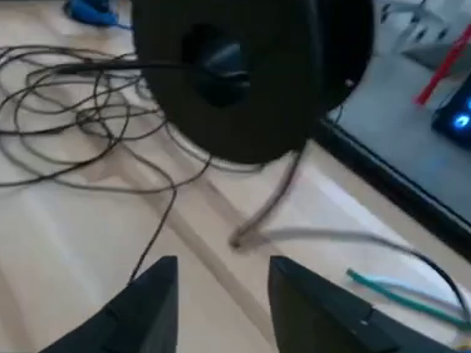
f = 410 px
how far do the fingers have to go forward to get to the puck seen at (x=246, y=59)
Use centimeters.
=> 2.2cm along the approach axis.
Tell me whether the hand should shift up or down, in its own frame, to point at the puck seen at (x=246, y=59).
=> You'd move up.
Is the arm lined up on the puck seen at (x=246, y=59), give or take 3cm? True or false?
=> false
